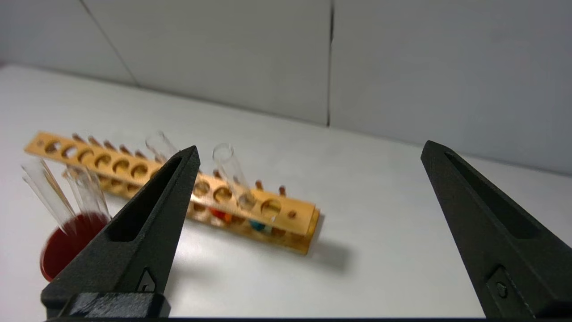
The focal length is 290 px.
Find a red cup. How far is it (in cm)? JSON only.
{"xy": [64, 246], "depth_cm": 33.0}
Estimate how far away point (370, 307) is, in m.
0.334
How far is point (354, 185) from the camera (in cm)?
42.5
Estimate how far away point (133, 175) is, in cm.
36.8
